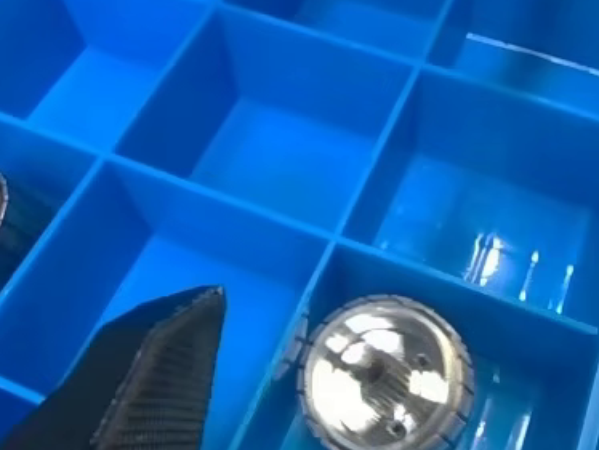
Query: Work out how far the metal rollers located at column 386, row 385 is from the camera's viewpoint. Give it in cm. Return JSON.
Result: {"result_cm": 12.3}
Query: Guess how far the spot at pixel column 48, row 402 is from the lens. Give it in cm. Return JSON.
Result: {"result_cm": 7.0}
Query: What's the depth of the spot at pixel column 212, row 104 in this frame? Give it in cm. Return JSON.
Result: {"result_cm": 17.2}
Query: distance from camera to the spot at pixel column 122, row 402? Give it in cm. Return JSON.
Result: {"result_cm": 6.8}
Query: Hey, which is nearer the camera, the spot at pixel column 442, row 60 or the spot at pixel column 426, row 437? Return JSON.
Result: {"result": "spot at pixel column 426, row 437"}
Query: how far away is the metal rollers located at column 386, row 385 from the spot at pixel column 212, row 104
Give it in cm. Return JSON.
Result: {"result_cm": 9.0}
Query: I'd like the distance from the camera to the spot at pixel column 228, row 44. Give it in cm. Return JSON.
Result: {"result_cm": 16.8}
